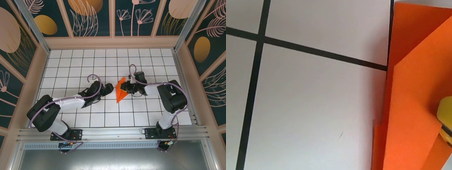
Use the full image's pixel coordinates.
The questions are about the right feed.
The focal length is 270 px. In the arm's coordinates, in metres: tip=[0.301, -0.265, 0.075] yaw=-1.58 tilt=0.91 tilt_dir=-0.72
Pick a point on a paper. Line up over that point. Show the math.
Paper: at (426, 112)
Where the gripper would land: (270, 132)
Error right in the picture ≈ 0.095 m
Error up in the picture ≈ 0.009 m
Picture right, in the arm's axes = (cos(yaw), sin(yaw)) = (cos(-1.58), sin(-1.58)) = (-0.009, -1.000)
Picture up, in the arm's axes = (-sin(yaw), cos(yaw)) = (1.000, -0.009)
Move = error right * picture right + error up * picture up = 0.095 * (-0.009, -1.000) + 0.009 * (1.000, -0.009) = (0.008, -0.095) m
New position = tip + move = (0.301, -0.265) + (0.008, -0.095) = (0.309, -0.360) m
Length of the move = sqrt(0.008^2 + (-0.095)^2) = 0.095 m
Lined up before moving (within 0.02 m)? 0.095 >= 0.02, so no
